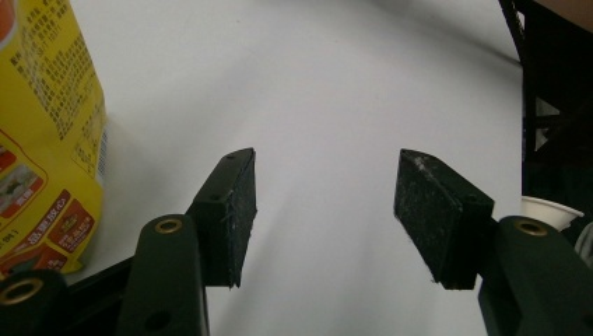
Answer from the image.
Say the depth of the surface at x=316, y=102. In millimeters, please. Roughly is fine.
234mm
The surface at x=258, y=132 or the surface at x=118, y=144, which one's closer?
the surface at x=118, y=144
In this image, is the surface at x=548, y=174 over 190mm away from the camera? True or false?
true
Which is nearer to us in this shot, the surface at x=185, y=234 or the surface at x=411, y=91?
the surface at x=185, y=234
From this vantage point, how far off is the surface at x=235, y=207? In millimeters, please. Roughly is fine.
81mm
